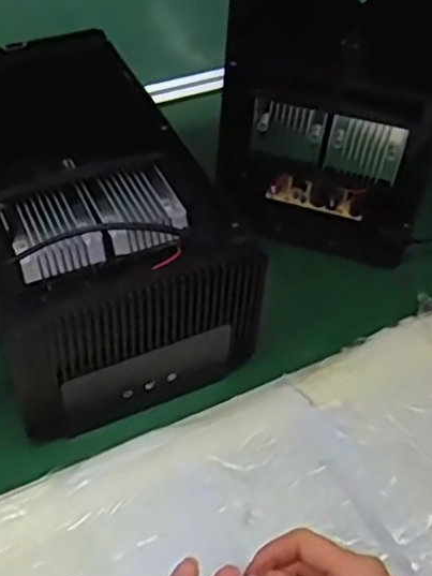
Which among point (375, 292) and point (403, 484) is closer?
point (403, 484)

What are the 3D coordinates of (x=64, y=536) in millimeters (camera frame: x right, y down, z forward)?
(-102, 166, 502)

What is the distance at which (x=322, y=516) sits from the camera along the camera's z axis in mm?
530

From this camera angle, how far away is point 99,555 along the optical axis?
497 mm

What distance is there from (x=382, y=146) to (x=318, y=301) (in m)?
0.150

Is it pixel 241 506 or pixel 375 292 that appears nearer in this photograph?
pixel 241 506

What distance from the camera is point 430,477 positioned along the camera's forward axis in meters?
0.558

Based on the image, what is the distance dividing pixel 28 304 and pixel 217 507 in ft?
0.650

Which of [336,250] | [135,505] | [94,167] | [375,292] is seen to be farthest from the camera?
[336,250]

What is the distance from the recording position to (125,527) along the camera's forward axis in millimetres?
510

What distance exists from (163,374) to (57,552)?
0.471 ft

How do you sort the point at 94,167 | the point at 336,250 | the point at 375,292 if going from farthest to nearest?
the point at 336,250, the point at 375,292, the point at 94,167

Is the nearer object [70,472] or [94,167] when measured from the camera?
[70,472]

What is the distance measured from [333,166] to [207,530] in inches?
13.66

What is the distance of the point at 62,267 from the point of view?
0.544 metres

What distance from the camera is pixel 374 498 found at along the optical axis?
1.778ft

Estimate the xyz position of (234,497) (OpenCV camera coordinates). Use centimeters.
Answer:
(1.3, 14.7, 53.0)

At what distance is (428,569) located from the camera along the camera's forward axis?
51.2 centimetres

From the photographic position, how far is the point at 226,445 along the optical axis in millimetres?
554

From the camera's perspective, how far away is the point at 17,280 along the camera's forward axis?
531 mm

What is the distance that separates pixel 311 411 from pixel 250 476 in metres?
0.074

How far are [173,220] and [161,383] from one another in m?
0.129

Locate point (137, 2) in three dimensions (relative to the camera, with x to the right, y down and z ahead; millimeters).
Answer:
(-116, -424, 1021)
